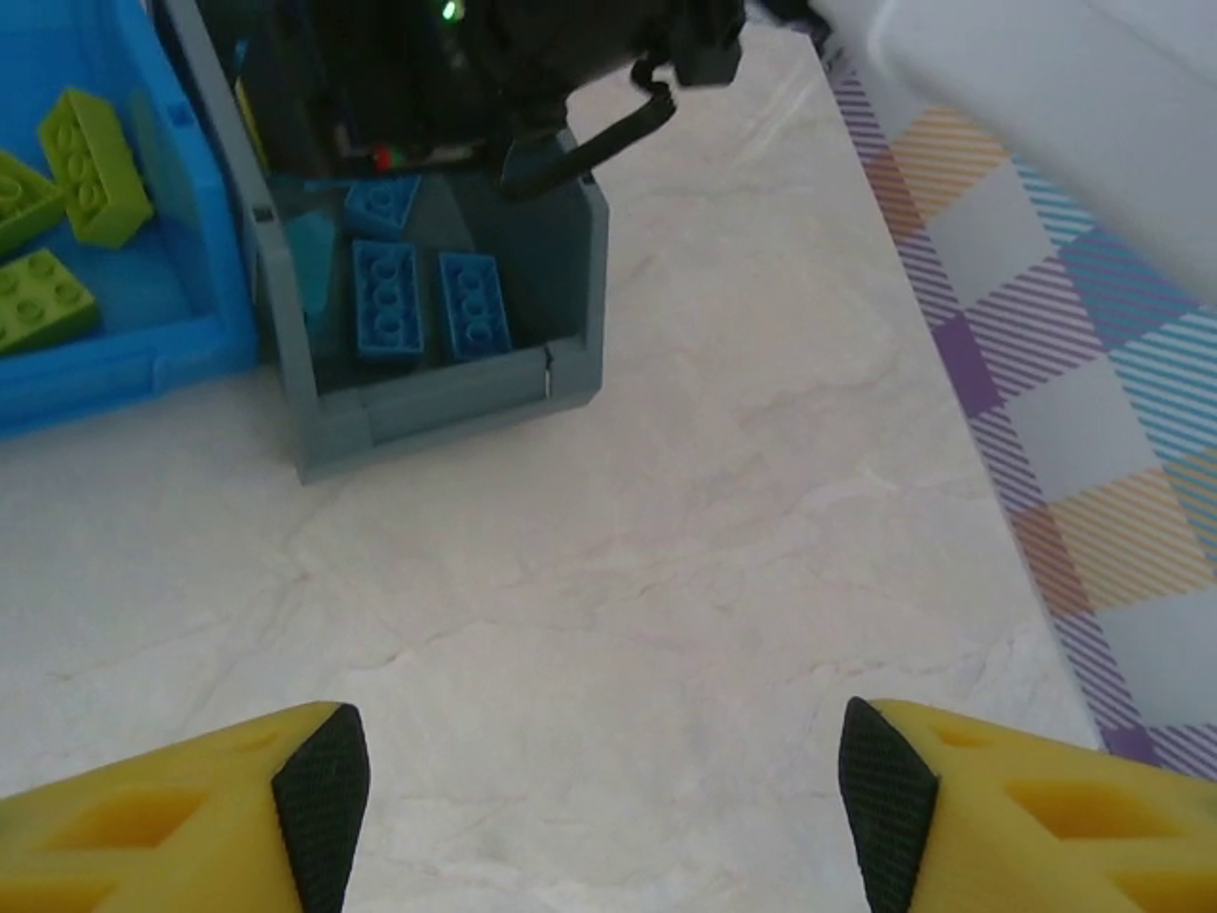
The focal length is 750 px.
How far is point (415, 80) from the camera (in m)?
0.242
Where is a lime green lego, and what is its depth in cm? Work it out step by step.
Location: (86, 151)
Opposite edges: (65, 90), (121, 243)
Span in the image = √((121 − 65)² + (243 − 90)²) = 163 px
True span ≈ 7.1 cm
Depth = focal length × true span ÷ span in the image = 750 × 7.1 ÷ 163 = 32.7 cm
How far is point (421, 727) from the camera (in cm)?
33.7
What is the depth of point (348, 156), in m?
0.256
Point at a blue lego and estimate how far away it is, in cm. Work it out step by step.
Location: (476, 318)
Opposite edges: (444, 308), (503, 303)
Span in the image = √((503 − 444)² + (308 − 303)²) = 59 px
True span ≈ 3.1 cm
Depth = focal length × true span ÷ span in the image = 750 × 3.1 ÷ 59 = 39.4 cm
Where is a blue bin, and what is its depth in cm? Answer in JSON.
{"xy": [172, 293], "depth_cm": 35.7}
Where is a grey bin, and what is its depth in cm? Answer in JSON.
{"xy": [356, 413], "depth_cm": 31.4}
